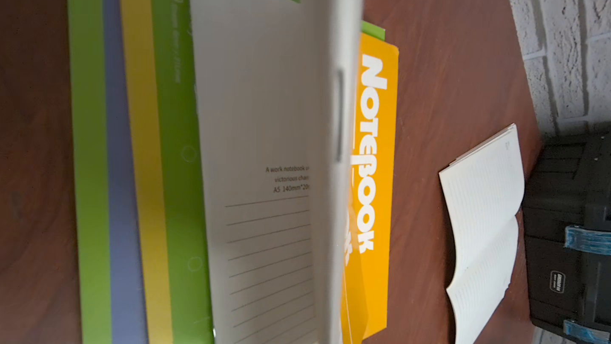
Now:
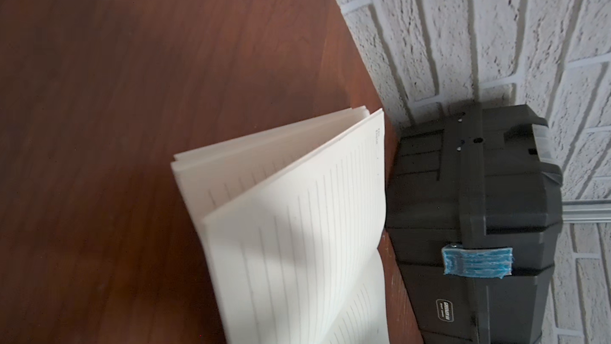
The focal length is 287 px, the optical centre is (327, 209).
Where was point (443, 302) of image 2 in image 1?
[557, 273]
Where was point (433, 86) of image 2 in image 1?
[583, 109]
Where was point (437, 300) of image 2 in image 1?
[551, 271]
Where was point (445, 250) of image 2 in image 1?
[568, 228]
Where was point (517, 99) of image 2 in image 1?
out of view
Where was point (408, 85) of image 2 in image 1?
[561, 106]
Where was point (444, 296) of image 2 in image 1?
[559, 268]
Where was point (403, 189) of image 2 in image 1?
[542, 181]
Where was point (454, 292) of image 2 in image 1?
[568, 265]
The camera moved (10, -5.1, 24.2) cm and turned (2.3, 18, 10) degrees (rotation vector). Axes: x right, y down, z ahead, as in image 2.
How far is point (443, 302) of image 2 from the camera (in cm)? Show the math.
Match in image 1: (557, 273)
Lens distortion: small, but non-square pixels can throw off triangulation
Depth by eye ≈ 41.6 cm
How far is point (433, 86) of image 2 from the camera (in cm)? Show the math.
Match in image 1: (583, 109)
Lens distortion: small, but non-square pixels can throw off triangulation
Depth by eye ≈ 39.0 cm
